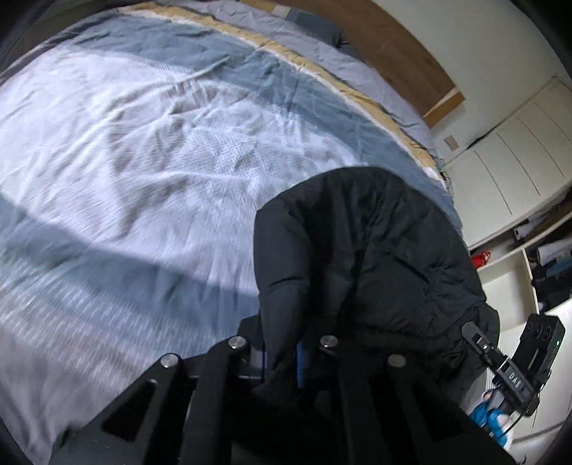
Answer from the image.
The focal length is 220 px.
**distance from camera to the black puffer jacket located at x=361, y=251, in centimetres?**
Its depth is about 20.2 cm.

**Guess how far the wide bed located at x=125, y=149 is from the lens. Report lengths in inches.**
It's about 6.6 in away.

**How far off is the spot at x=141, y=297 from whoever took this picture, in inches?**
I'd say 5.1 in.

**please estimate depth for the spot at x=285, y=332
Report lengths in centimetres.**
It's about 9.2 cm away.

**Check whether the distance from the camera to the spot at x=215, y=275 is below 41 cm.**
Yes

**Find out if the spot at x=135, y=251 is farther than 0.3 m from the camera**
No

